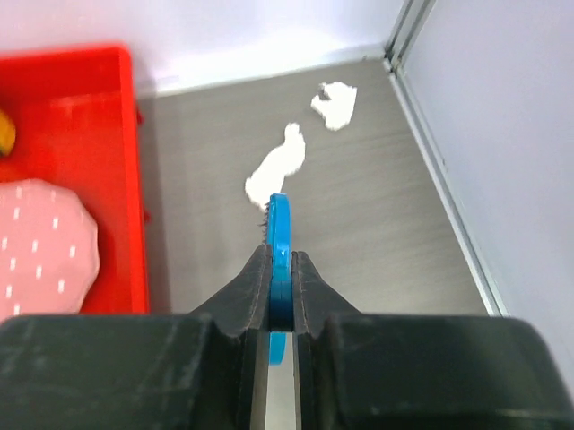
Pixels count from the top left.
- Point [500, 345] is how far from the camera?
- That's 33 millimeters.
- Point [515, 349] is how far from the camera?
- That's 32 millimeters.
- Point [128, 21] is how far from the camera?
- That's 427 millimeters.
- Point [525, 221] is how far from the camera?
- That's 397 millimeters.
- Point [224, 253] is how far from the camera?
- That's 432 millimeters.
